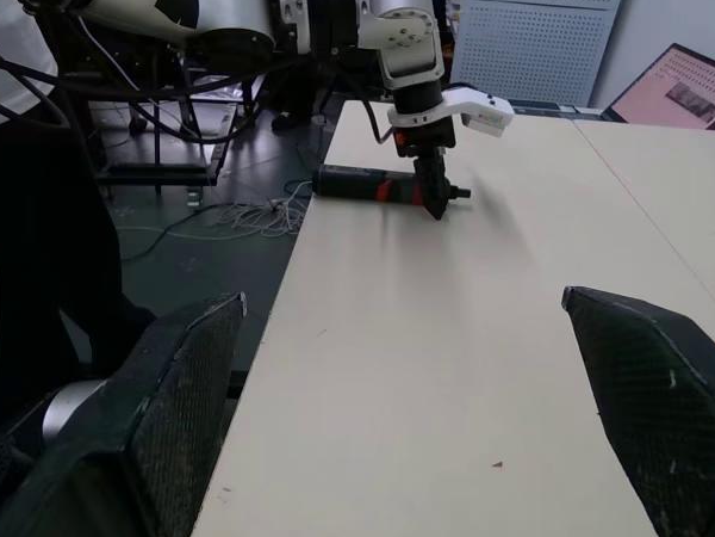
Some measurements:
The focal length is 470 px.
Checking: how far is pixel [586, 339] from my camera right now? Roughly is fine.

4 inches or so.

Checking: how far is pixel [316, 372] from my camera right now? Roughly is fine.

13 inches or so.

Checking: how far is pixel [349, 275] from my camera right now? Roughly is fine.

16 inches or so.

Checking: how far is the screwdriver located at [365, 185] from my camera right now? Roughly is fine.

20 inches or so.

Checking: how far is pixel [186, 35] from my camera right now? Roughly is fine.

13 inches or so.

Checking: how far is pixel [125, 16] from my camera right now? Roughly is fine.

12 inches or so.

